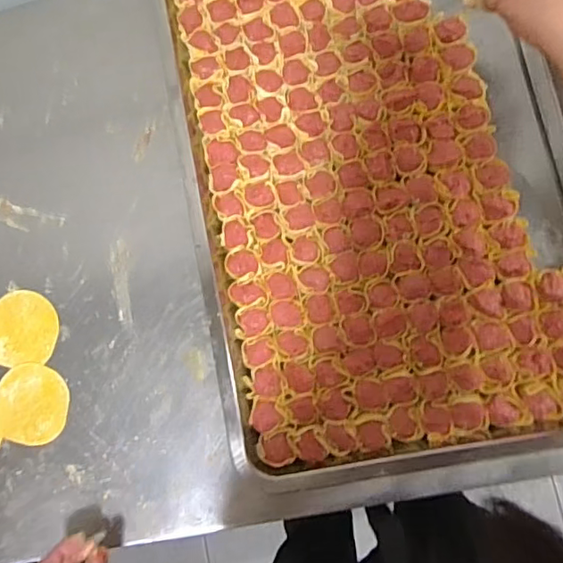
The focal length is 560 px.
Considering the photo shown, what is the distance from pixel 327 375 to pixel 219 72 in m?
0.31

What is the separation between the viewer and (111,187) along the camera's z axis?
0.58m

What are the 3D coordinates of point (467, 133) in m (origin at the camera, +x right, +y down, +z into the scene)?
(0.170, -0.136, 0.513)

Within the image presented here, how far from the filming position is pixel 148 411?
55.6 centimetres

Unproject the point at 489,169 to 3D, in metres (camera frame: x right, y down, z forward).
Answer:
(0.184, -0.100, 0.501)

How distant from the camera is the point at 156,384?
1.833 ft

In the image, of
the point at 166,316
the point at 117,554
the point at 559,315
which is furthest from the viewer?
the point at 117,554

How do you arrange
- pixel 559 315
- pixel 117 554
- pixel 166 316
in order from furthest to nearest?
1. pixel 117 554
2. pixel 166 316
3. pixel 559 315

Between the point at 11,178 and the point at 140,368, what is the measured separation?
0.25 m

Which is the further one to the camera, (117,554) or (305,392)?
(117,554)

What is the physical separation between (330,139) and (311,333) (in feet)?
0.60

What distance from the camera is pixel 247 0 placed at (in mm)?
553

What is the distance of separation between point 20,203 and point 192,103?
0.22 meters

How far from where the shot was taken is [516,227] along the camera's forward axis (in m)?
0.50

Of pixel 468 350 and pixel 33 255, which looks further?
pixel 33 255

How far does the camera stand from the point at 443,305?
501 mm

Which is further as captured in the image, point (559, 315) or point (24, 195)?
point (24, 195)

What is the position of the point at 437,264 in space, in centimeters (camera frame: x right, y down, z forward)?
(13.9, -1.6, 50.6)

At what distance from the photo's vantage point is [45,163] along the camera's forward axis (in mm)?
593

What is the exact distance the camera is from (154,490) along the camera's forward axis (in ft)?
1.80

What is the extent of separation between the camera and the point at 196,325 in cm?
56.0

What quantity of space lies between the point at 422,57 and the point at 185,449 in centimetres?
43.9

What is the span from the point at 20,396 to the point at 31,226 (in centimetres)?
17.9
